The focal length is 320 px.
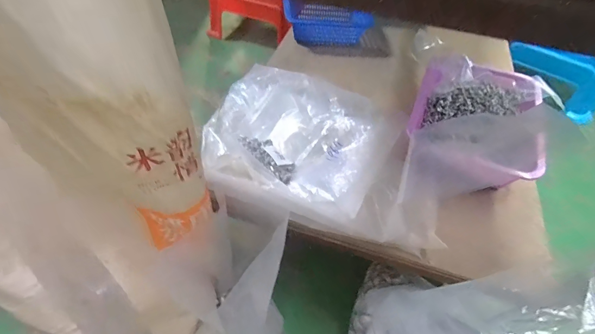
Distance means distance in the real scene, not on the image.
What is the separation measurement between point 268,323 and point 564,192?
2.894 ft

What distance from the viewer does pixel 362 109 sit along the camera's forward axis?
65.9cm

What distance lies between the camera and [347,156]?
58.0 cm

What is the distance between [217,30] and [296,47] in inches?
18.35

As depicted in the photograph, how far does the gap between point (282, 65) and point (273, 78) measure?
11.1 centimetres

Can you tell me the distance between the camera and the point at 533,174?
0.52m

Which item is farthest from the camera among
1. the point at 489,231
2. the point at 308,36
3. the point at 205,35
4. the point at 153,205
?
the point at 205,35

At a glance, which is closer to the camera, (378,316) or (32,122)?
(32,122)

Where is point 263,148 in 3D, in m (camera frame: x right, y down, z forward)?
(-0.063, -0.033, 0.592)

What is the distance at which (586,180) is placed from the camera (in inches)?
33.09

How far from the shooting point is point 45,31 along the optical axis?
186 millimetres

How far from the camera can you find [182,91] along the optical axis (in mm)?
306

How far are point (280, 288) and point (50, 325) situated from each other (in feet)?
1.13

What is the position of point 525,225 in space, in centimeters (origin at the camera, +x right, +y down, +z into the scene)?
(38.3, 9.9, 54.2)

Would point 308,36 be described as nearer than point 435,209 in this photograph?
No

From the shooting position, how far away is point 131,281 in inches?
18.40

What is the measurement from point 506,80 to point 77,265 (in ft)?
2.69

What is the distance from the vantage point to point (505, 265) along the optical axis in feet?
1.65

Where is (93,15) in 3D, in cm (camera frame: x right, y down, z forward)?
(-12.4, -9.2, 19.6)

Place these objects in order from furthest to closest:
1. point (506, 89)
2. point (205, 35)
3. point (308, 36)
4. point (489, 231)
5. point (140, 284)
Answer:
point (205, 35) > point (308, 36) > point (506, 89) > point (489, 231) > point (140, 284)

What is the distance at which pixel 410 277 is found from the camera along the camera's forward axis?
1.998 feet

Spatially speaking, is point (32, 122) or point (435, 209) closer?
point (32, 122)

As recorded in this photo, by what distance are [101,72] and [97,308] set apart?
363 mm
